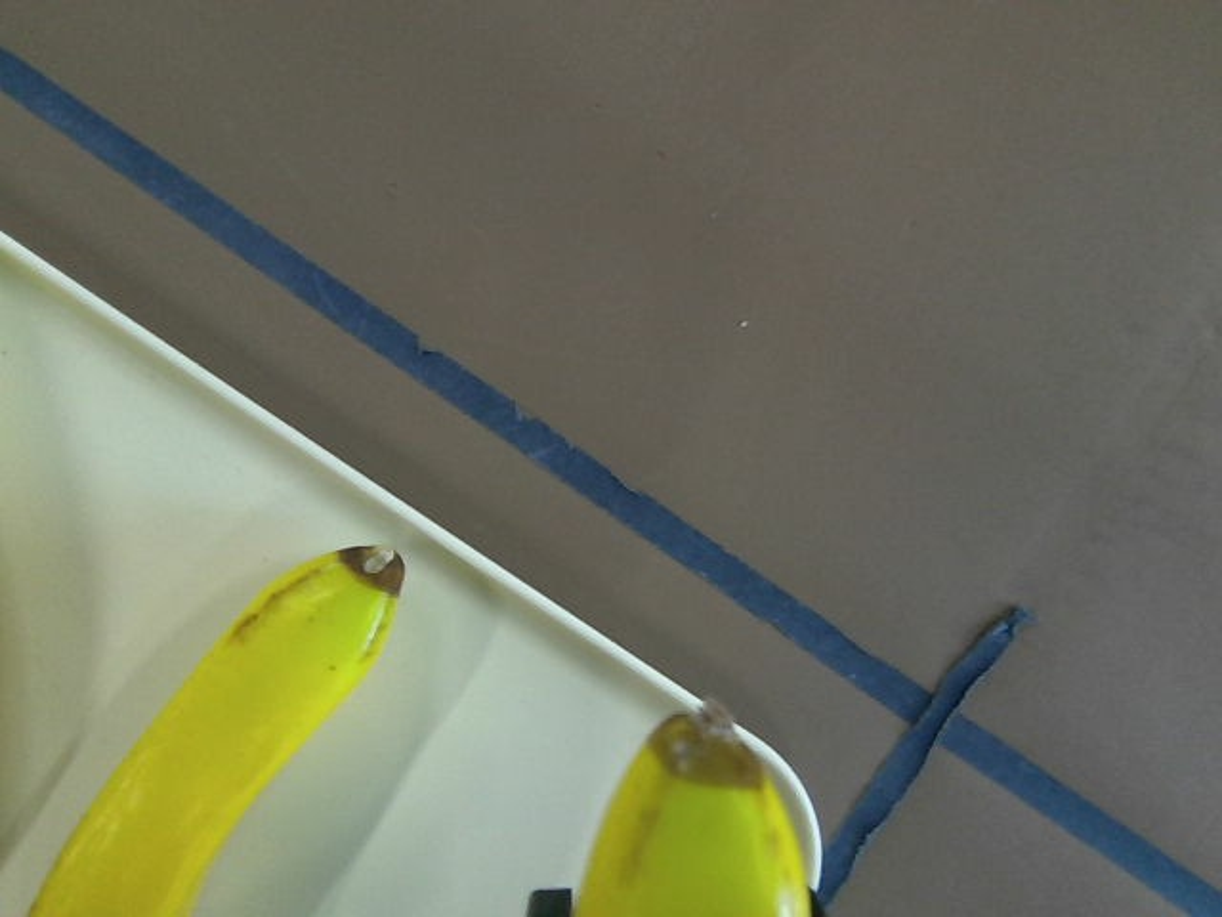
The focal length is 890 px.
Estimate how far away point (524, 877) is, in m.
0.231
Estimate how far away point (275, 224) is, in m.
0.232
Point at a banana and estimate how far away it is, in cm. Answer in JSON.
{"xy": [138, 858], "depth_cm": 19.6}
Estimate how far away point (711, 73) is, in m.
0.234
